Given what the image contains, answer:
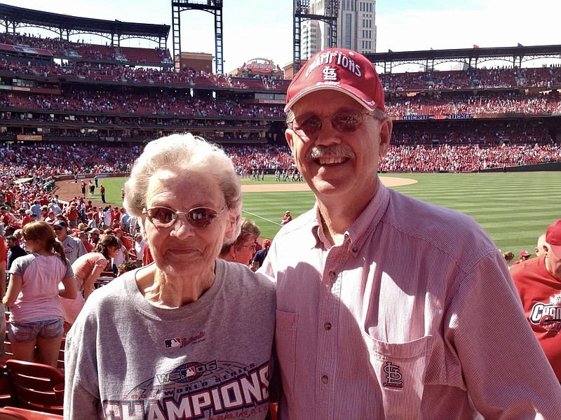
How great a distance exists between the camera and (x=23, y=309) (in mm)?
4879

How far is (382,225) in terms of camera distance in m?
2.09

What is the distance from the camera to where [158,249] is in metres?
2.16

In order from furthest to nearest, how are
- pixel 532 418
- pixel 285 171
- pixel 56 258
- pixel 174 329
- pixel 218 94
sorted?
pixel 218 94 > pixel 285 171 > pixel 56 258 > pixel 174 329 > pixel 532 418

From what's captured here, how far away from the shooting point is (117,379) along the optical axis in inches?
78.7

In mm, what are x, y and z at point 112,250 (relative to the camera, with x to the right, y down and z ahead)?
(-2752, 672, 7465)

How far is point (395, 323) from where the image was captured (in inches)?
73.9

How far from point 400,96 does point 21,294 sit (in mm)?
70161

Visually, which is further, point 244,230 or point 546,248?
point 244,230

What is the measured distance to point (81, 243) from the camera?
9.07m

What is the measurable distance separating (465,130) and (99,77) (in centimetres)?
5093

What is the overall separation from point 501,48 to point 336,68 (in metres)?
72.4

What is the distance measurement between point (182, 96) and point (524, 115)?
1868 inches

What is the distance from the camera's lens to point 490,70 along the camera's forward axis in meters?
69.2

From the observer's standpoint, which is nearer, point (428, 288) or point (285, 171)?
point (428, 288)

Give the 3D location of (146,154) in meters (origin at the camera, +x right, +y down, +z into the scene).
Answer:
(-0.65, -0.27, 2.20)

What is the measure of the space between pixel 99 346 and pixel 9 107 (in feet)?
200

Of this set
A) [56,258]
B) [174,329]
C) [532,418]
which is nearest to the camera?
[532,418]

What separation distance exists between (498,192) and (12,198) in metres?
26.6

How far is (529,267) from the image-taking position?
3863mm

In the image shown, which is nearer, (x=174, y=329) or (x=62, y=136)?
(x=174, y=329)

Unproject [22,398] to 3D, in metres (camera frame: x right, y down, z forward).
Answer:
(-2.05, 1.50, 3.61)

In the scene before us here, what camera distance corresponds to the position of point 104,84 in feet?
202
